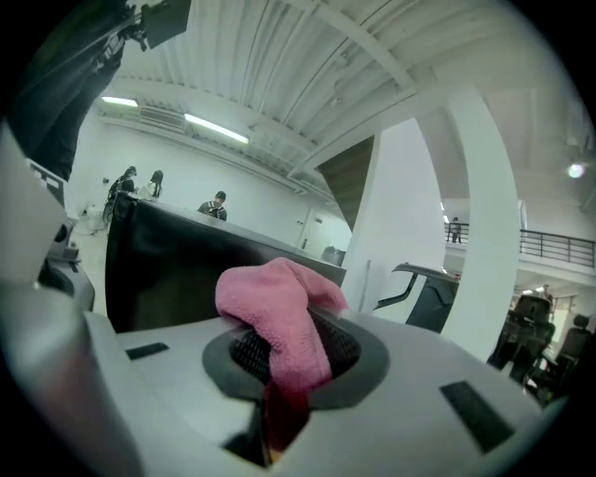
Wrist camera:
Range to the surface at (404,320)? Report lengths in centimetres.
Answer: 75.9 centimetres
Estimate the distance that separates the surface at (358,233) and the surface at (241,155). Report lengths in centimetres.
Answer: 332.8 centimetres
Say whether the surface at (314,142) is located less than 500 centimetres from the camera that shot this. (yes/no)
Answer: Yes
